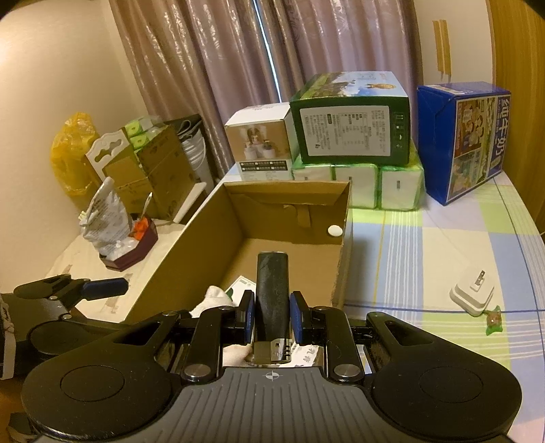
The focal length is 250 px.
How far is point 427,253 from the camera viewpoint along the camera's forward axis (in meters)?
0.372

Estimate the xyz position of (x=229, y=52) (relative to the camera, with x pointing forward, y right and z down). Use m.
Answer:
(1.212, -0.255, -1.081)

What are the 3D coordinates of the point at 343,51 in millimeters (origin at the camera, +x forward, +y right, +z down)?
(1034, 369, -959)

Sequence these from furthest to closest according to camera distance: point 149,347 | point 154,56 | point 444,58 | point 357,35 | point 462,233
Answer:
point 154,56
point 357,35
point 444,58
point 462,233
point 149,347

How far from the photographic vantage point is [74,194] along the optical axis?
1.188 m

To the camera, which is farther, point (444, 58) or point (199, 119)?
point (199, 119)

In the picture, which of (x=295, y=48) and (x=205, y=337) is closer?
(x=205, y=337)

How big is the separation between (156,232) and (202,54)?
3.600 ft

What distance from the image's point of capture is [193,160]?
1.480 m

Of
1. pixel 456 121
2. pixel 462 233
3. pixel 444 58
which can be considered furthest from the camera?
pixel 444 58

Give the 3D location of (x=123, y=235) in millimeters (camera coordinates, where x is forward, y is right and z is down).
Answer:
(1024, -680, 0)

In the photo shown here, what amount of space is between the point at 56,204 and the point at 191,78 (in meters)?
1.164

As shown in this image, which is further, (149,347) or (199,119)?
(199,119)

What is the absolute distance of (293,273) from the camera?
1.355 ft

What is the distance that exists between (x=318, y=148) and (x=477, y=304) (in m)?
0.368

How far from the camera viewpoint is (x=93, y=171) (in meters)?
1.124

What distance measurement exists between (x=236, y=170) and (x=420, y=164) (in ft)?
1.639

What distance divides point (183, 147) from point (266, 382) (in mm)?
1542

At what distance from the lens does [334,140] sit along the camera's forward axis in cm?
41.5

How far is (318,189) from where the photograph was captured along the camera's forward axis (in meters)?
0.364

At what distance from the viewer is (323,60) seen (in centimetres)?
112.5

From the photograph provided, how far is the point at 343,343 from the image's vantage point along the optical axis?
70mm

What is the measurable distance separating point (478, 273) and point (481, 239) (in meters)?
0.122
